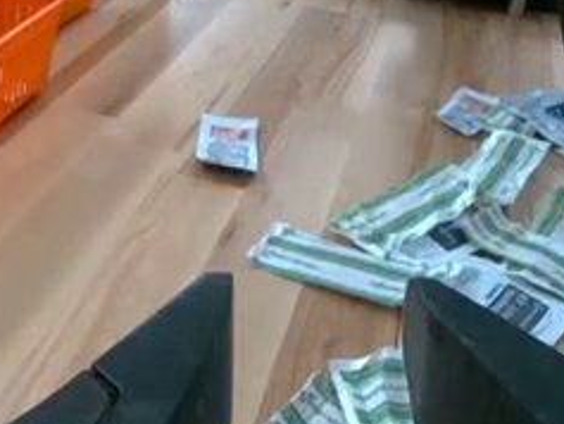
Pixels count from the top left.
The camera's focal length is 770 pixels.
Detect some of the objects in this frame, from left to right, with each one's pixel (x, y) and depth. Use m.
- white packet: [222, 141], 0.432 m
- green striped packet: [284, 251], 0.355 m
- green striped packet: [381, 225], 0.373 m
- green striped packet: [498, 170], 0.424 m

